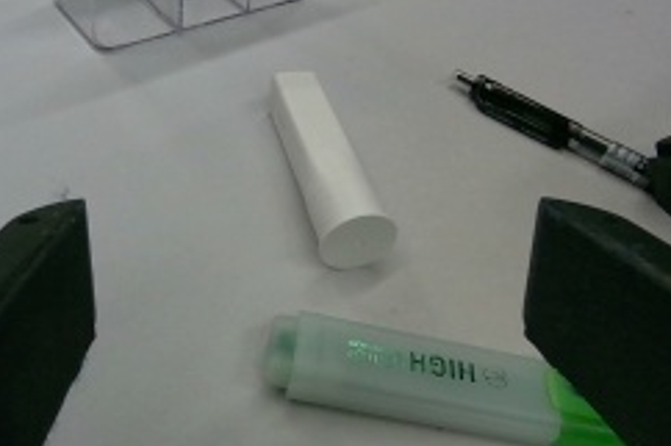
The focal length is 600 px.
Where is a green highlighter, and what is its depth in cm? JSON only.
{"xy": [342, 364], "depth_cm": 16.6}
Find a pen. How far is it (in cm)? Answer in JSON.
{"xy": [503, 103], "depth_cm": 27.7}
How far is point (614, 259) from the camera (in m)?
0.080
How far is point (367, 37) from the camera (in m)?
0.320
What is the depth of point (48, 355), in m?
0.078
